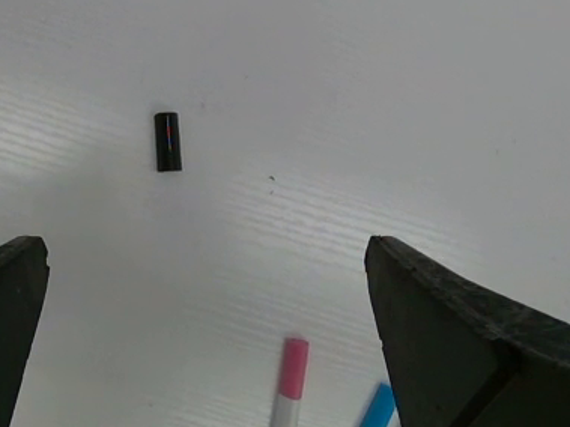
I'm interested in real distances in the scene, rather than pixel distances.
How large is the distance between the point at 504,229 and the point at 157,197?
0.211 m

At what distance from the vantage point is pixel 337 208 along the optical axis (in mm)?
333

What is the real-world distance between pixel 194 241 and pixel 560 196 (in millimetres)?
232

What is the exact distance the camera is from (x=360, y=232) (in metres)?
0.338

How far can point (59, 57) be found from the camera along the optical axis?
0.279 metres

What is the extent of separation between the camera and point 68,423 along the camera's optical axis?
0.955 feet

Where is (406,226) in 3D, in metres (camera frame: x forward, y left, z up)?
(0.348, -0.069, -0.007)

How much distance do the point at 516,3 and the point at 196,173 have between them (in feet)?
0.733

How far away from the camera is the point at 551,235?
382 millimetres

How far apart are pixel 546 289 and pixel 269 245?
0.601ft

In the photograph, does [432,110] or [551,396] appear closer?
[551,396]

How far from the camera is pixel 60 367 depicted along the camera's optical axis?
0.288m

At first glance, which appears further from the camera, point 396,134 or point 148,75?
point 396,134

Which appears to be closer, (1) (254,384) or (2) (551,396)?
(2) (551,396)

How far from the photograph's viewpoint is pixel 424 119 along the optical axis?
0.348 meters

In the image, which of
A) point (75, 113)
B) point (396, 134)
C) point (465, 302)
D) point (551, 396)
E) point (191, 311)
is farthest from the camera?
point (396, 134)

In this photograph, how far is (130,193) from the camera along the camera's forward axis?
0.295 metres

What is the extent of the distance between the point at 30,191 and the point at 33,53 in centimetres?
6.8

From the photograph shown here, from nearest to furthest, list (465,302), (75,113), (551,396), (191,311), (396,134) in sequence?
(551,396)
(465,302)
(75,113)
(191,311)
(396,134)

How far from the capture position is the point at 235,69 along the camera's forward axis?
30.9cm

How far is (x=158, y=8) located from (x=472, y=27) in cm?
18.7

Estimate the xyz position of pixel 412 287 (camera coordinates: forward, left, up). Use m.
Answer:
(0.120, -0.025, -0.014)

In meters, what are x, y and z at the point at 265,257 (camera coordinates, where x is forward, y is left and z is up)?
(0.321, 0.011, -0.024)
